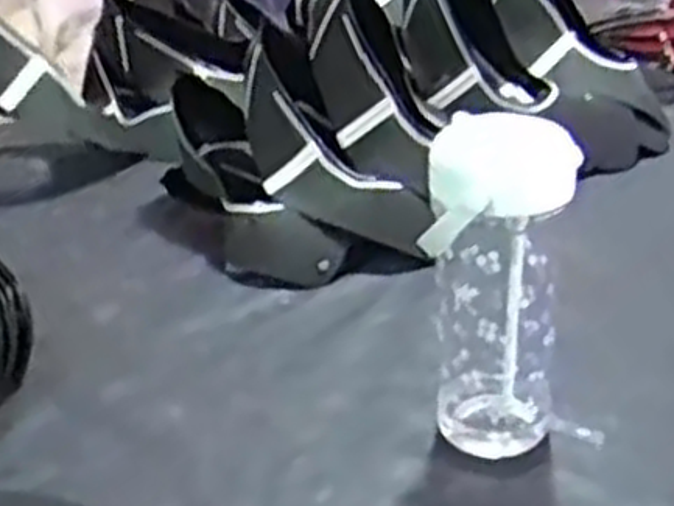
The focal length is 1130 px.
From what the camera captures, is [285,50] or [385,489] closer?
[385,489]

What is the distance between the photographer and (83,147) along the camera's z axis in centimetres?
122.0

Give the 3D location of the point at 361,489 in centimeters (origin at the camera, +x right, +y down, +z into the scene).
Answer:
(1.6, 15.1, 71.0)

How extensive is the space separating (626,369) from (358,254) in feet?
0.949

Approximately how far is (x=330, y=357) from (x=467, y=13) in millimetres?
451

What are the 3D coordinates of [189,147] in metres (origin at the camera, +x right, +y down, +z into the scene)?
(-0.140, -0.099, 1.103)

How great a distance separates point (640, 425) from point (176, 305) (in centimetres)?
39.8

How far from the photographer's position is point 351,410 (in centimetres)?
80.9

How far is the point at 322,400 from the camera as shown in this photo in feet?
2.692

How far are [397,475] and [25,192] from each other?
2.166 feet

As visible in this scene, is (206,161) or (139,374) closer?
(139,374)

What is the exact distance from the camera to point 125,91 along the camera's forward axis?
136.0cm

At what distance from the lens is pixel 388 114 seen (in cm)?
106.2

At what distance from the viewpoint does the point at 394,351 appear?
34.52 inches

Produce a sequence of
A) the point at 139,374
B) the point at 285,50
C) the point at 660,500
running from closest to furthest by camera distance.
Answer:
the point at 660,500
the point at 139,374
the point at 285,50

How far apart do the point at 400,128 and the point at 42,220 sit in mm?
372

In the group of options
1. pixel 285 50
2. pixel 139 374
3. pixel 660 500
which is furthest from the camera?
pixel 285 50

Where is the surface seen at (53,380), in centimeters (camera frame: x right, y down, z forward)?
(-21.0, 9.5, 84.7)

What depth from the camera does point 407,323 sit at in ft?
3.005

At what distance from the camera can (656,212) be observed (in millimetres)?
1174

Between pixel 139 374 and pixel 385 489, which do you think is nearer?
pixel 385 489

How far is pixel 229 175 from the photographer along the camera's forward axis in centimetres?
109.1

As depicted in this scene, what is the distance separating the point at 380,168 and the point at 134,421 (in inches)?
15.38
